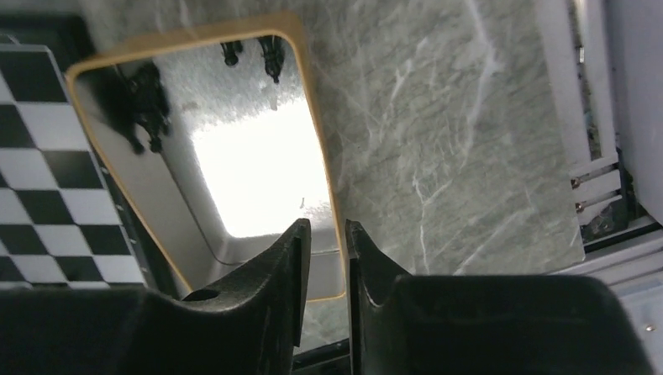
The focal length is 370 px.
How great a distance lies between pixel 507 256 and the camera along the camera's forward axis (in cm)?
31.8

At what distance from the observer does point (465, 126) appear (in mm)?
244

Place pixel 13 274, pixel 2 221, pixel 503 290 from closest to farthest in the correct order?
pixel 503 290 < pixel 2 221 < pixel 13 274

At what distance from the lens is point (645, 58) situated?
22.1cm

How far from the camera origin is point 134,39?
20.5 centimetres

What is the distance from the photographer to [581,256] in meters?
0.319

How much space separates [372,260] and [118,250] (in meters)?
0.262

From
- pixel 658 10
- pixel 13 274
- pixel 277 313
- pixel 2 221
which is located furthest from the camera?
pixel 13 274

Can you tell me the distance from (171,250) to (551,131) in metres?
0.273

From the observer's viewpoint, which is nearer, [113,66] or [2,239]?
[113,66]

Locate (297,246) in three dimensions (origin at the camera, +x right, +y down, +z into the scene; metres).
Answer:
(-0.011, 0.018, 0.115)

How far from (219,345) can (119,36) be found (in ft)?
0.726

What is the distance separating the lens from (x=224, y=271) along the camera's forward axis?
0.303 meters

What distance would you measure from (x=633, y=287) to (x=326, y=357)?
0.315 m

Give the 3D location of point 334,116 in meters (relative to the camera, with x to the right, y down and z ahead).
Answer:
(0.002, -0.047, 0.240)

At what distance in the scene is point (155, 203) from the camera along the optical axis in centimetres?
24.2

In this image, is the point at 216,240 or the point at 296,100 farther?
the point at 216,240

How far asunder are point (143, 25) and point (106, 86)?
0.132 feet

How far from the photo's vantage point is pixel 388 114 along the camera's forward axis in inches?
9.42

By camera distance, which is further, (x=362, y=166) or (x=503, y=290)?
(x=362, y=166)

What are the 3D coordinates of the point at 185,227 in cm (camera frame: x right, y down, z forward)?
(-10.8, 2.9, 27.2)

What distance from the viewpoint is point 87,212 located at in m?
0.267
